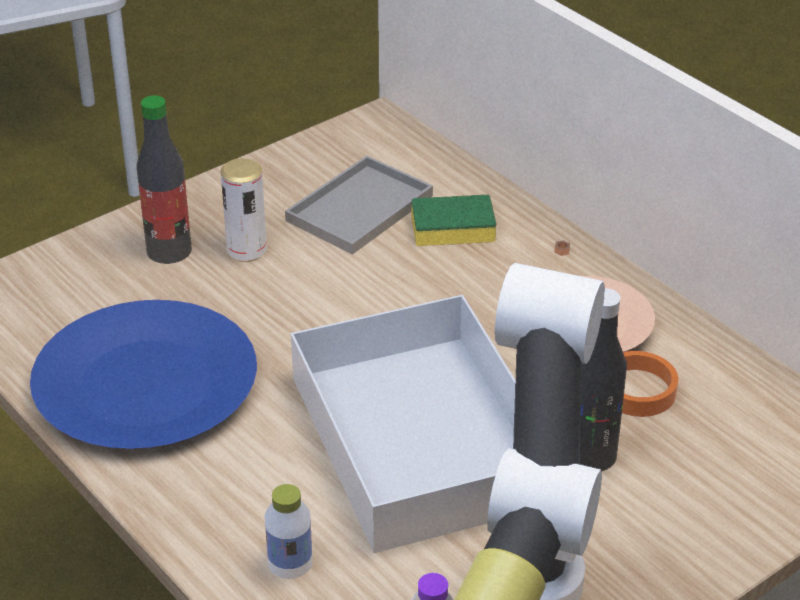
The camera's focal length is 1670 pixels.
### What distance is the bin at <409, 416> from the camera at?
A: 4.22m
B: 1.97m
B

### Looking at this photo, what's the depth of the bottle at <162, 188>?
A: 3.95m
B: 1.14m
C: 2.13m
C

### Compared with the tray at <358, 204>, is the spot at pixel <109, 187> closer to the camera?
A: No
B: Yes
A

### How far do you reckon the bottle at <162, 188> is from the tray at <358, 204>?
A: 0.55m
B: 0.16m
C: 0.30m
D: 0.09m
C

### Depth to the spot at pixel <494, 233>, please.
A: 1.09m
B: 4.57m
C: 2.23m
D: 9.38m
C

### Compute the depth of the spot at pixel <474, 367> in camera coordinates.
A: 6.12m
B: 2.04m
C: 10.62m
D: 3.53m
B

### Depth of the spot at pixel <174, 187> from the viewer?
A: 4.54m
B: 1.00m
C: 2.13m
C

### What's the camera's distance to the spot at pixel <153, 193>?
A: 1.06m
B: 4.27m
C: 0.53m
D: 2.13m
D

